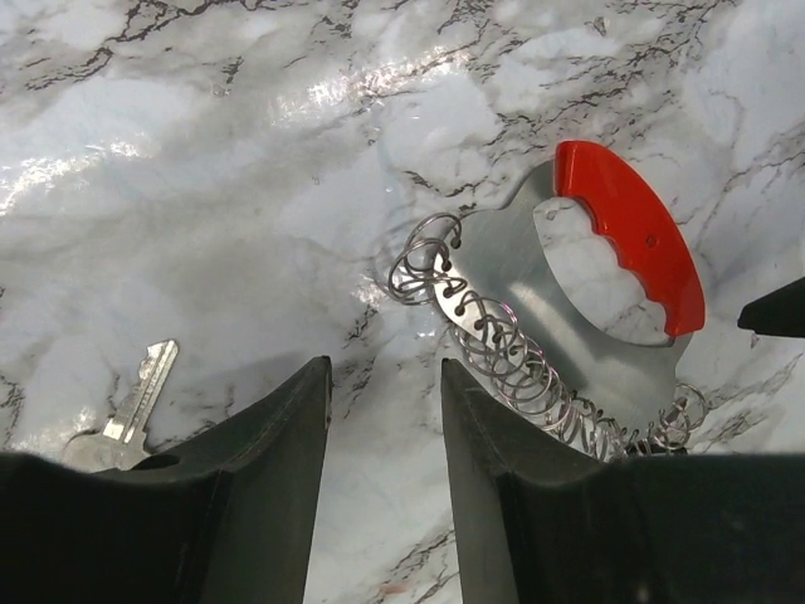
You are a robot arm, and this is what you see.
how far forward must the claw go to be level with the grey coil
~2.8 cm
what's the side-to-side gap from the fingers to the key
left 7.8 cm
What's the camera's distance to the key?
~14.3 cm
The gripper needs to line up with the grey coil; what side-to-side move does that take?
right 5.1 cm
